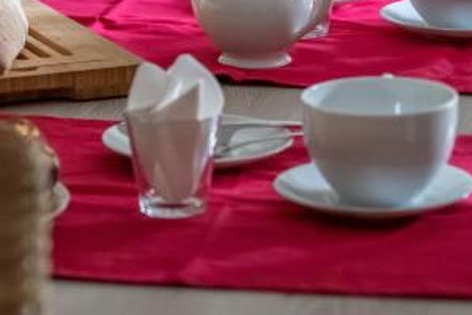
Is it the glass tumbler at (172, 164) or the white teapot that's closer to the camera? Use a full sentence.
Of the glass tumbler at (172, 164) and the white teapot, the one in front from the camera's view is the glass tumbler.
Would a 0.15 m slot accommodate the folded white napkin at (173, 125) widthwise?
Yep.
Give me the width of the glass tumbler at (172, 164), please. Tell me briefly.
For the glass tumbler at (172, 164), the width is 0.08 m.
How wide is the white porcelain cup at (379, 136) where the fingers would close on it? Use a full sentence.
In reality, the white porcelain cup at (379, 136) is 0.12 m wide.
